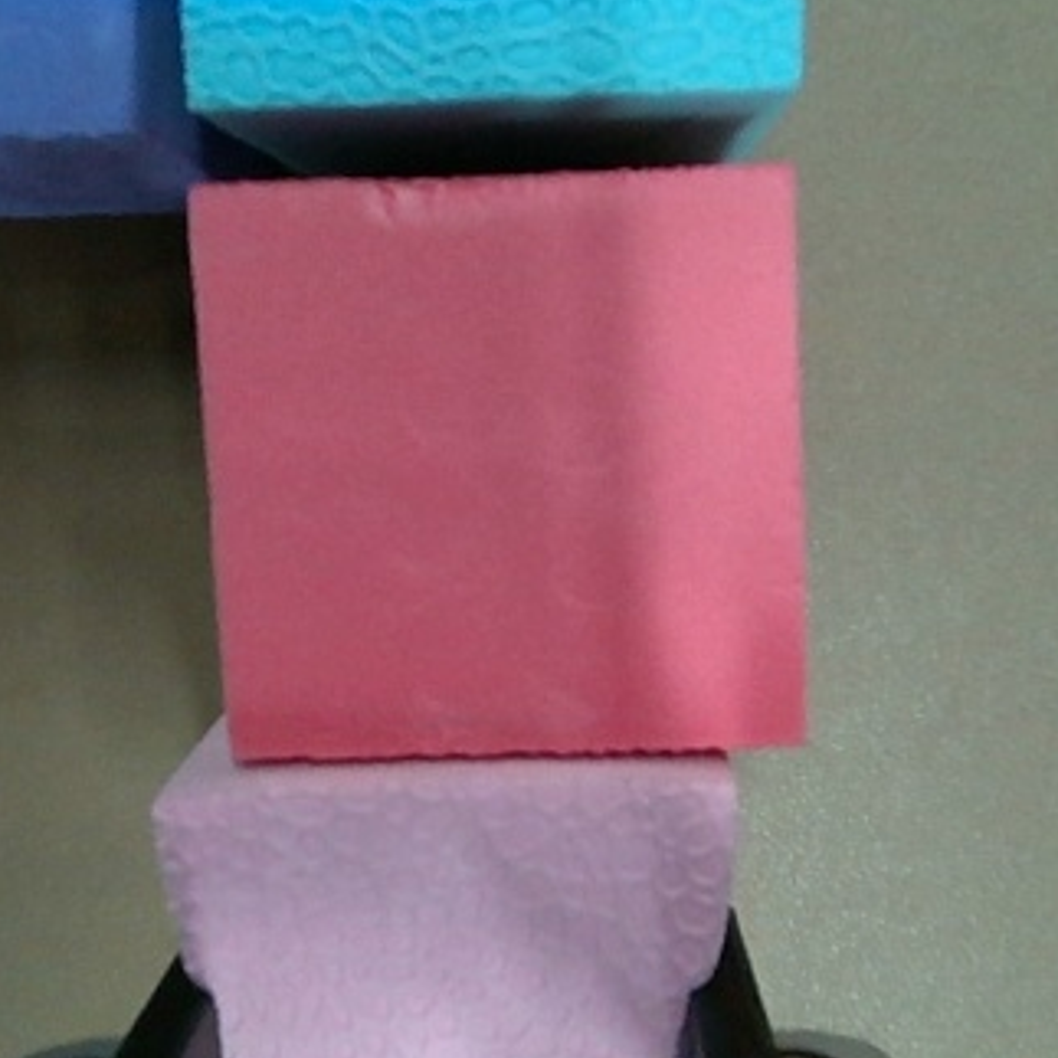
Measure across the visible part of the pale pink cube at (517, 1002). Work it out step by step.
Actual size ≈ 5.0 cm
Opposite edges: (214, 1002), (689, 1002)
Size in pixels = 689 - 214 = 475 px
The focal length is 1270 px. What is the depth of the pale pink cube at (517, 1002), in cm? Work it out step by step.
Distance = focal length * actual size / size in pixels = 1270 * 5.0 / 475 = 13.4 cm
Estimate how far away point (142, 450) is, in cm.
18.8
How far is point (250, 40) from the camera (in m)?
0.121
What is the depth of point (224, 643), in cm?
12.9
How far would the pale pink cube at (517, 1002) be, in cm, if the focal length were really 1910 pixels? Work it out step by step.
Distance = focal length * actual size / size in pixels = 1910 * 5.0 / 475 = 20.1 cm
